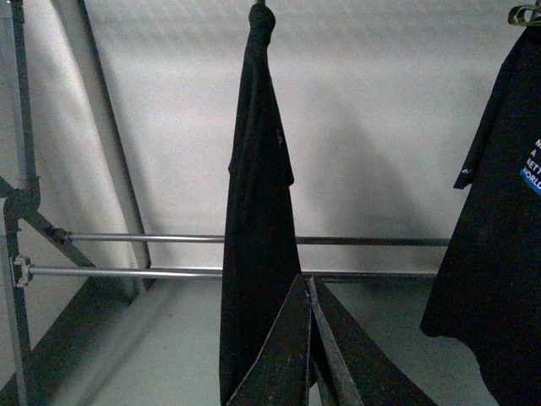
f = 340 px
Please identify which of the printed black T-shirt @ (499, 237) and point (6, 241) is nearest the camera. the printed black T-shirt @ (499, 237)
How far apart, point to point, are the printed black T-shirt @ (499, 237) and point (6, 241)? 1.162 m
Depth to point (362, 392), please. 0.058 m
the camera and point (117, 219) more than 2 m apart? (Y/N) N
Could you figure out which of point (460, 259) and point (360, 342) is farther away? point (460, 259)
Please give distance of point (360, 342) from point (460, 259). 0.884 m
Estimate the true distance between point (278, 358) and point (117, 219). 1.270 m
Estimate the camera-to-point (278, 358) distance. 0.066 m
